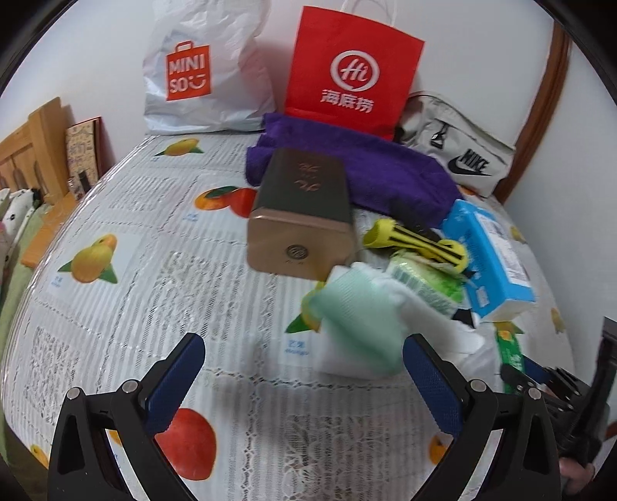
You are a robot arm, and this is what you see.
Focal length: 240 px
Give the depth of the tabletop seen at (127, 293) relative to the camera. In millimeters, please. ~161 mm
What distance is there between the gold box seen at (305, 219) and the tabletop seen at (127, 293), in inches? ~6.4 in
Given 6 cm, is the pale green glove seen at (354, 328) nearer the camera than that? no
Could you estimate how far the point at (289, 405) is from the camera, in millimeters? ~142 mm
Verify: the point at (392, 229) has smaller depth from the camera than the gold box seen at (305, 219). no
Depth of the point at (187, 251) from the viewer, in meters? ~0.201 m
